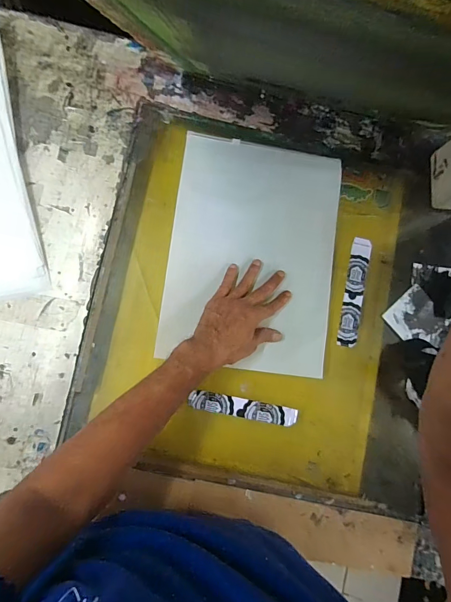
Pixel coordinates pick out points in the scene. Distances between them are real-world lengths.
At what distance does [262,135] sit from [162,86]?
17.2cm

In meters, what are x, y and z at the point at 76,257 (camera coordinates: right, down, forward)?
(-0.217, -0.064, 0.522)

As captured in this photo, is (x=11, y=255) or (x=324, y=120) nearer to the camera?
(x=11, y=255)

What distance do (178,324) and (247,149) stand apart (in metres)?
0.285

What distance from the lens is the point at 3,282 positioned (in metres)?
0.509

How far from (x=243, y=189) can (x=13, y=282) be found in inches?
14.22

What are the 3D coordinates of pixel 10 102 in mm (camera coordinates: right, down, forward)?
(-313, -289, 521)

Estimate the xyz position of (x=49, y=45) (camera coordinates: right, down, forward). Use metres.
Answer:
(-0.270, -0.392, 0.551)

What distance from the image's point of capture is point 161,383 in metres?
0.415

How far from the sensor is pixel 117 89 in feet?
1.821

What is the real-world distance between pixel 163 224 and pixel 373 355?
405mm

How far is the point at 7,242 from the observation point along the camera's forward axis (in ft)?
1.676

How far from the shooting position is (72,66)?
0.551 metres

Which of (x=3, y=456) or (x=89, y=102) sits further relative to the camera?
(x=89, y=102)

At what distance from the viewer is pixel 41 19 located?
0.554 meters

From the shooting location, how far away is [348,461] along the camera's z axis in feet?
1.871

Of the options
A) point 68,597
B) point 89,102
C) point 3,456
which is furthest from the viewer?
point 89,102

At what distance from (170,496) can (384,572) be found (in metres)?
0.319

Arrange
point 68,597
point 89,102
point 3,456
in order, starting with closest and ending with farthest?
1. point 68,597
2. point 3,456
3. point 89,102

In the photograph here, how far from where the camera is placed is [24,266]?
51.2cm

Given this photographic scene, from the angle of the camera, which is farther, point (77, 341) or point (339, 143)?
point (339, 143)

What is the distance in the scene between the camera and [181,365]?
1.415 ft

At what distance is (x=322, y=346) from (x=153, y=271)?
0.289 meters
